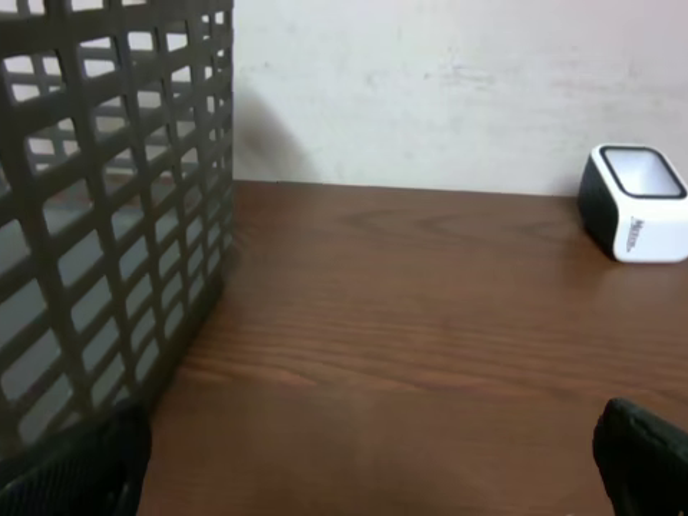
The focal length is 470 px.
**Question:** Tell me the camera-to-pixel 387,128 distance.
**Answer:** About 557 mm.

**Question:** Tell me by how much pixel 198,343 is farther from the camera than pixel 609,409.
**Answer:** 271 mm behind.

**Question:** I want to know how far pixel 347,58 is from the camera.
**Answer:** Close to 517 mm.

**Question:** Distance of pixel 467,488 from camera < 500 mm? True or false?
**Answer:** true

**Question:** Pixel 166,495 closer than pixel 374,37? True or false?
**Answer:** true

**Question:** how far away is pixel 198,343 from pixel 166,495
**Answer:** Roughly 121 mm in a straight line.

